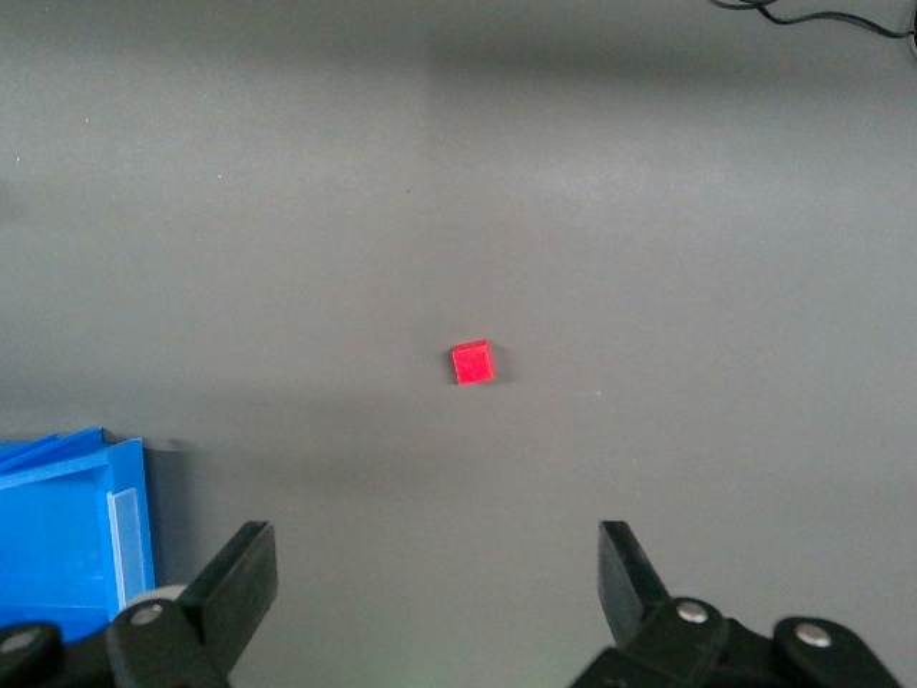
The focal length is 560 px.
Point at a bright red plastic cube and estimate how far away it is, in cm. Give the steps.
Position in the image: (473, 359)
Edge pixels: (469, 343), (477, 381)
Apparent size = sqrt((477 - 469)^2 + (381 - 343)^2) = 39 px
True size: about 4.0 cm
Depth = focal length * true size / apparent size = 560 * 4.0 / 39 = 57.4 cm
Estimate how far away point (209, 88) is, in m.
0.555
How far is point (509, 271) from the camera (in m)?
0.573
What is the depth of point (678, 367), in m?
0.582
